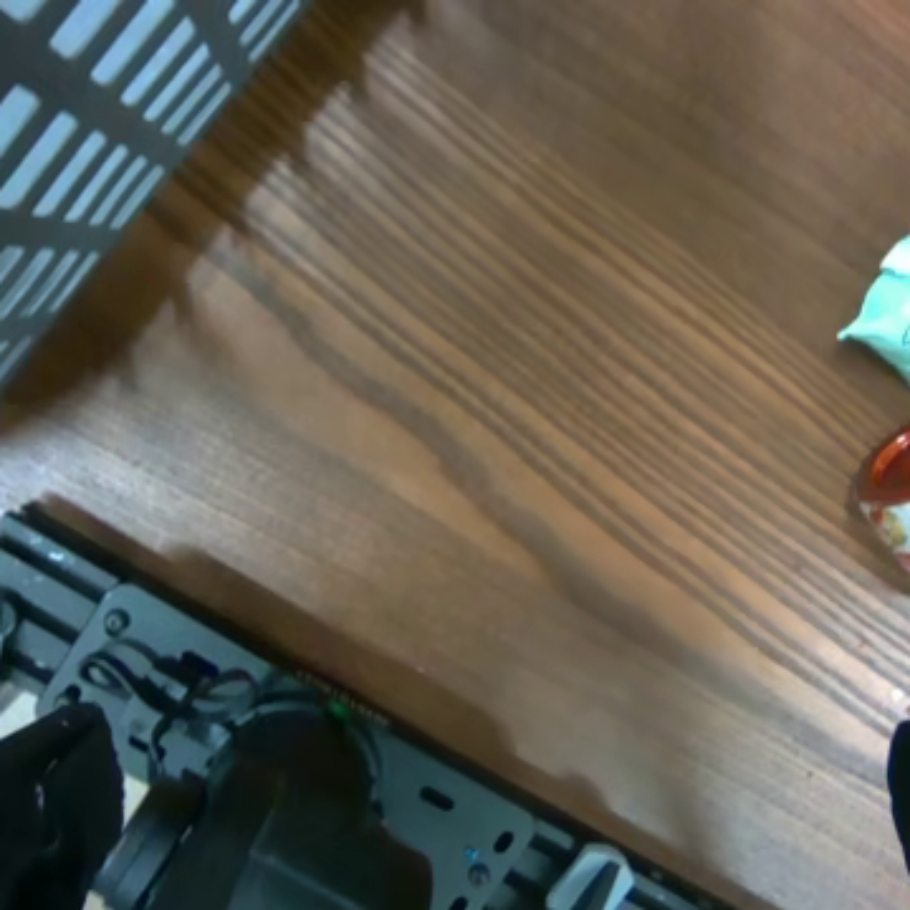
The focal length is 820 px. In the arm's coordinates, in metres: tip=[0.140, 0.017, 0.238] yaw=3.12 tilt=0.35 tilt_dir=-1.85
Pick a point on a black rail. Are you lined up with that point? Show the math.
Black rail: at (213, 683)
Going straight down, the gripper lands at: (460, 464)
Error right in the picture ≈ -0.098 m
Error up in the picture ≈ -0.084 m
Picture right, in the arm's axes = (cos(yaw), sin(yaw)) = (cos(3.12), sin(3.12)) = (-1.000, 0.022)
Picture up, in the arm's axes = (-sin(yaw), cos(yaw)) = (-0.022, -1.000)
Move = error right × picture right + error up × picture up = -0.098 × (-1.000, 0.022) + (-0.084) × (-0.022, -1.000) = (0.100, 0.082) m
Target = tip + move = (0.140, 0.017) + (0.100, 0.082) = (0.240, 0.099) m
Distance to move = √(0.100² + 0.082²) = 0.129 m
Lined up (within 0.02 m)? 0.129 ≥ 0.02, so no
